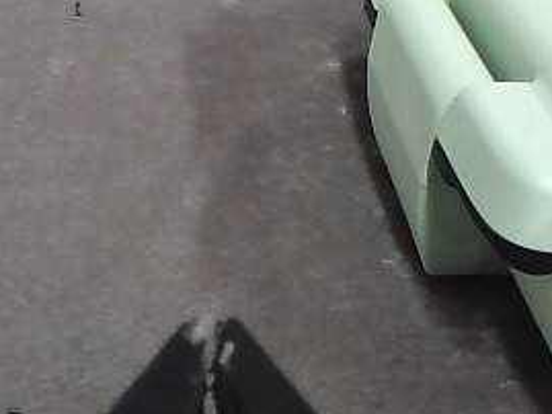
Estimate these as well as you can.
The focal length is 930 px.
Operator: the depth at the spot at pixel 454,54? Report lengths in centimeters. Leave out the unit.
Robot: 28.2
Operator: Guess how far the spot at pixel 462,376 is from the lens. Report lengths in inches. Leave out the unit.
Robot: 11.0
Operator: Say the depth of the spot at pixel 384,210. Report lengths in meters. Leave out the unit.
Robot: 0.338
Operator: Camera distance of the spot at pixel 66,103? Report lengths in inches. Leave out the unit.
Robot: 14.8
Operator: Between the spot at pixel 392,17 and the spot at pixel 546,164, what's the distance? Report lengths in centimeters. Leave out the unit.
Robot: 10.6
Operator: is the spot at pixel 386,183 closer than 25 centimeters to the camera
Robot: No
